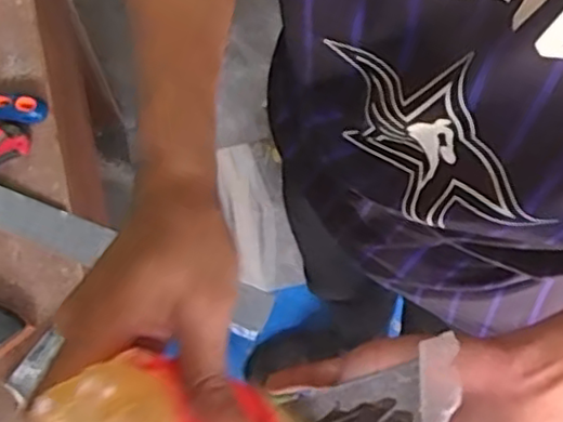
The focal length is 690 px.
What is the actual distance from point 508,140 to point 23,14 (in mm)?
640

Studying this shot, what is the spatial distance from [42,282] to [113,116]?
0.87 meters

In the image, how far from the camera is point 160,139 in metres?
0.36

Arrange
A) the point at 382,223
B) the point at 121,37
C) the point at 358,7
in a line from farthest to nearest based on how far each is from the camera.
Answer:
the point at 121,37
the point at 382,223
the point at 358,7

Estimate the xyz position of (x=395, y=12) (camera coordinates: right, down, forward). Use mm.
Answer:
(56, -98, 339)

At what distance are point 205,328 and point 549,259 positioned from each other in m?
0.23

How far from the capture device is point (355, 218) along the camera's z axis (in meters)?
0.54

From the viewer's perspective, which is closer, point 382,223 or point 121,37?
point 382,223

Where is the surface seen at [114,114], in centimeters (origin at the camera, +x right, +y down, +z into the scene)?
(-36.2, -21.1, 149.0)

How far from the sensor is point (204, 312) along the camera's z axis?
0.32 m

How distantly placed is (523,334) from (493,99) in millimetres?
140

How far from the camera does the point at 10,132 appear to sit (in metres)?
0.72

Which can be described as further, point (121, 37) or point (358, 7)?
point (121, 37)

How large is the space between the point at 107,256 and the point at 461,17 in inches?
7.94

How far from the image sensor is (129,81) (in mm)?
1594

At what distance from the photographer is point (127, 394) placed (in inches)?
10.20

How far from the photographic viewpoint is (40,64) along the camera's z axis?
2.515 ft

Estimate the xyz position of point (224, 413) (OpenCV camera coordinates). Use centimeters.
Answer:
(-2.5, 8.8, 30.5)

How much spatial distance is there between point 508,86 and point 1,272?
0.55 m

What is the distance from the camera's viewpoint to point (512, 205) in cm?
34.7

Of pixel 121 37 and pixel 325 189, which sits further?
pixel 121 37

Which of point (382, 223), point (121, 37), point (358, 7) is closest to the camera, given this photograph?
point (358, 7)

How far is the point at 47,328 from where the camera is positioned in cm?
65.7
